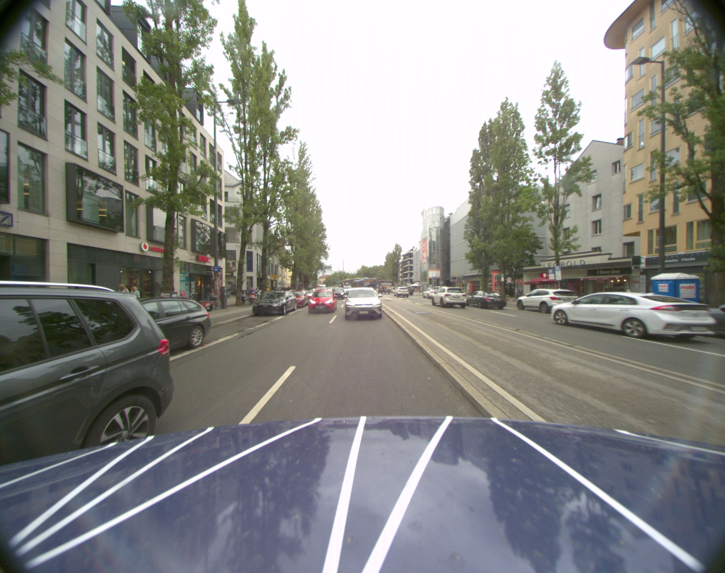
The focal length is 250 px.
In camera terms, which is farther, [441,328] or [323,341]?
[441,328]

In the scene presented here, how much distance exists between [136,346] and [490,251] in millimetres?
33672

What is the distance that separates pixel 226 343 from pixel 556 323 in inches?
557

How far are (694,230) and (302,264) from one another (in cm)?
4195

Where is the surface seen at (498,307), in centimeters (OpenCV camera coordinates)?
(976, 132, 1846)

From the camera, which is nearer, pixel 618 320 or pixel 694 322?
pixel 694 322

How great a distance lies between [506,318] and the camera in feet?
45.2

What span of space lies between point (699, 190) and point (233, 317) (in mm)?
24557

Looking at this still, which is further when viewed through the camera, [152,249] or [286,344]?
[152,249]

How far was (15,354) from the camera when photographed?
1.59 m

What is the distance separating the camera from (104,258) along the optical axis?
632 inches

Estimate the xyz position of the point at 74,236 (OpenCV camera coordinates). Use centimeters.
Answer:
(-1601, -289, 1409)

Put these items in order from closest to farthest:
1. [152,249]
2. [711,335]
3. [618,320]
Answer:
[711,335] < [618,320] < [152,249]

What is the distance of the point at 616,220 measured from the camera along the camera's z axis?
97.7 feet

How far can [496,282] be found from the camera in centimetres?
3367

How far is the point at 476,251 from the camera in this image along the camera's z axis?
119 ft

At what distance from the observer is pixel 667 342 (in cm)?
719

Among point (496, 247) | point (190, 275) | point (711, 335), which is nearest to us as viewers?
point (711, 335)

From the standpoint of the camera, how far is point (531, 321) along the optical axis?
12.4 m

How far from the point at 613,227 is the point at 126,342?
42934 mm

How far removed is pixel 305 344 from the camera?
7.73 metres

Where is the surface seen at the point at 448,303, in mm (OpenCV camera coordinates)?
(6157, 1013, 18527)

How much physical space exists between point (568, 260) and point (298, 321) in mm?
35687
